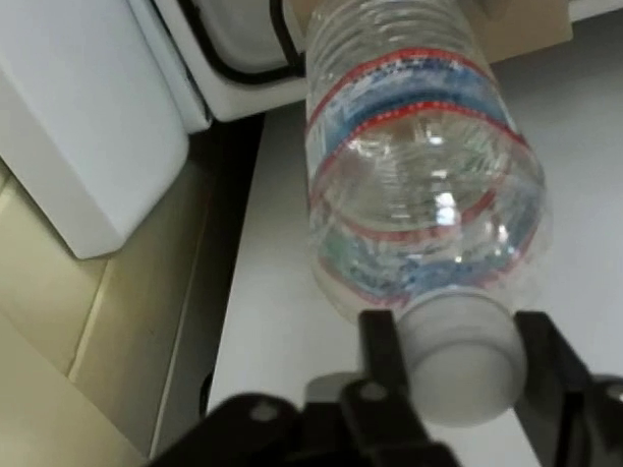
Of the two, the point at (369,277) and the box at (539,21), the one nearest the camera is the point at (369,277).
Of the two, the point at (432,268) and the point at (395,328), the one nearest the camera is the point at (395,328).
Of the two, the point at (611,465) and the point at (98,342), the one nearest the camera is the point at (611,465).
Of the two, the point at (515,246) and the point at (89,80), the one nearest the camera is the point at (515,246).
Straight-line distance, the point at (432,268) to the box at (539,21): 18 cm.
